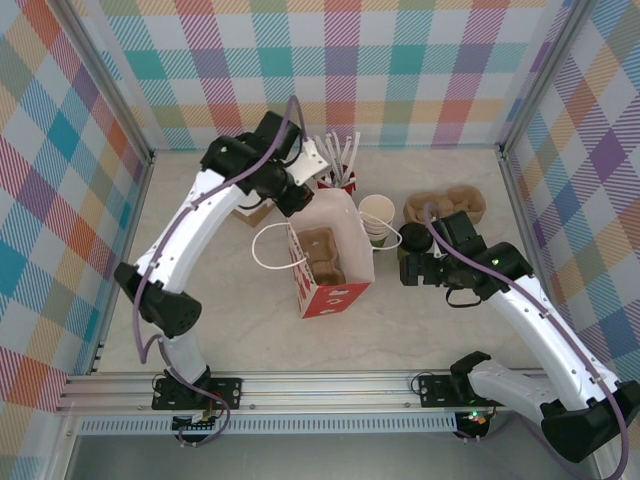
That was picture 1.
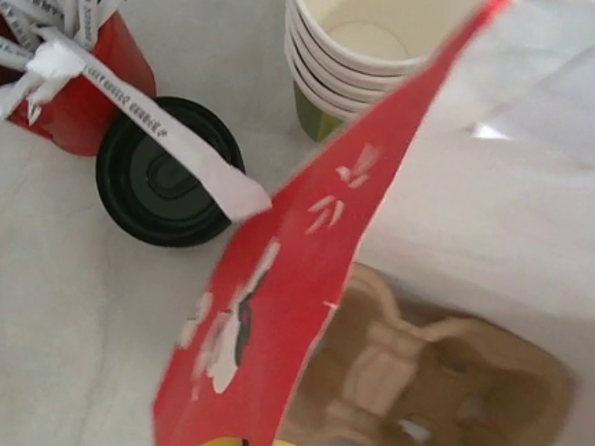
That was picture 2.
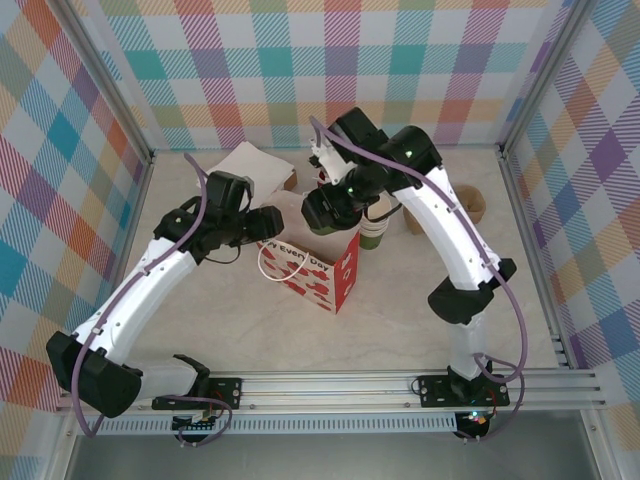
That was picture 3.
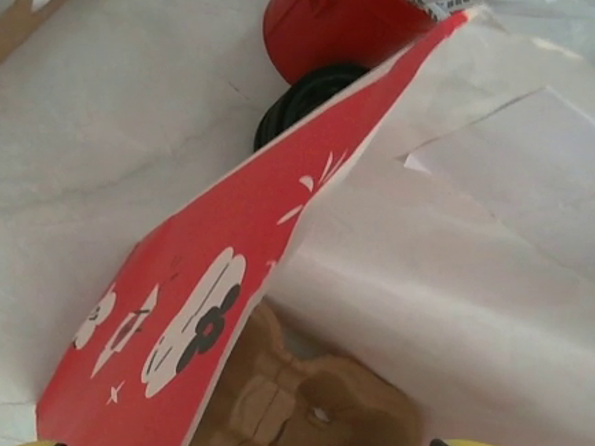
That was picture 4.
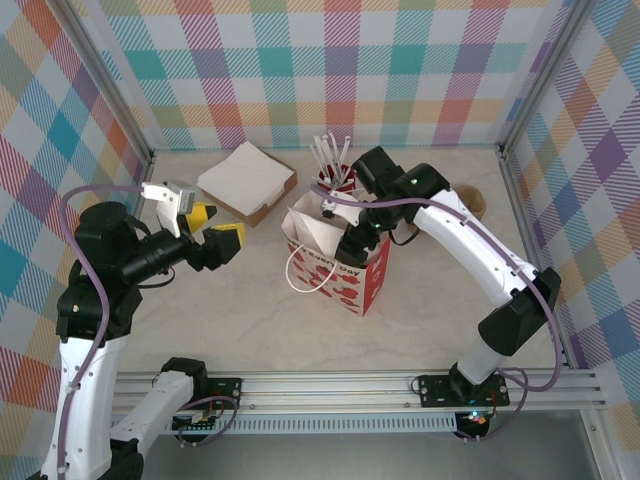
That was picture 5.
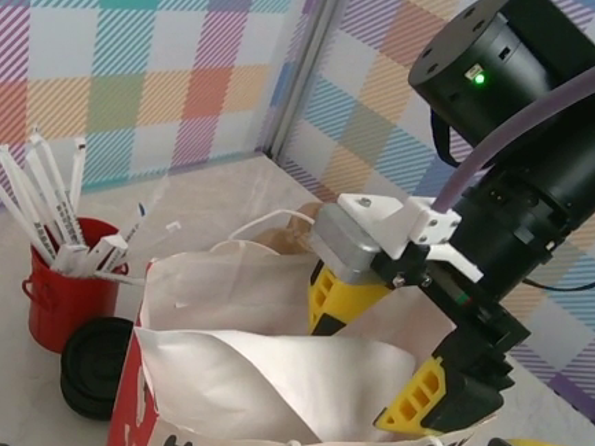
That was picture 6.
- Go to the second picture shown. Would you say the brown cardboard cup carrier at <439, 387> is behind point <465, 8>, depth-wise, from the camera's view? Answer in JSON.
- {"estimate": true}
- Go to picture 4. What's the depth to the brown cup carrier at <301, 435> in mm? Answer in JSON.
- {"estimate_mm": 335}
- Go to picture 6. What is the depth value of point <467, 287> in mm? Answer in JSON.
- {"estimate_mm": 283}
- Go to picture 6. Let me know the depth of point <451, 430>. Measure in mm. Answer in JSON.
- {"estimate_mm": 294}
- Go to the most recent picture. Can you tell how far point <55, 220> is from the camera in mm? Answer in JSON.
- {"estimate_mm": 512}
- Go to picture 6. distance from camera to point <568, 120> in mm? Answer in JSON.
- {"estimate_mm": 285}
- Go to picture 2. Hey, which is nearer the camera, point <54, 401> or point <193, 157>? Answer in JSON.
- {"estimate": "point <193, 157>"}
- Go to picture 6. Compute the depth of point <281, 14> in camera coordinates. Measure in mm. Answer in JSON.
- {"estimate_mm": 910}
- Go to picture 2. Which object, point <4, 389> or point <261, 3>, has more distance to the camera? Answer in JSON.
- {"estimate": "point <261, 3>"}
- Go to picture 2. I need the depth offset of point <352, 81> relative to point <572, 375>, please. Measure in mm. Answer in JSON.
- {"estimate_mm": -43}
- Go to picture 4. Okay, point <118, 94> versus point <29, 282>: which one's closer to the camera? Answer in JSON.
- {"estimate": "point <29, 282>"}
